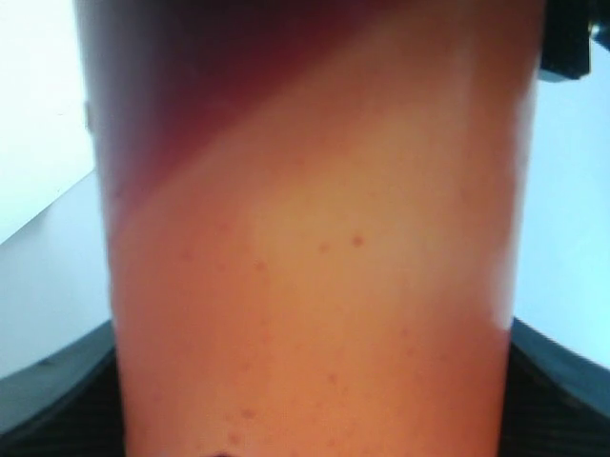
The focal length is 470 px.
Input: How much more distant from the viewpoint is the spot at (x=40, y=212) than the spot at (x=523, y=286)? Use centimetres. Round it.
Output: 21
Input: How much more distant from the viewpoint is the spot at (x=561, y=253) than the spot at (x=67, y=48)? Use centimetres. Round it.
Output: 8
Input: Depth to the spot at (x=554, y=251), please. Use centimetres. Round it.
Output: 44
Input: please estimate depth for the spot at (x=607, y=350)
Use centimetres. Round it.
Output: 44
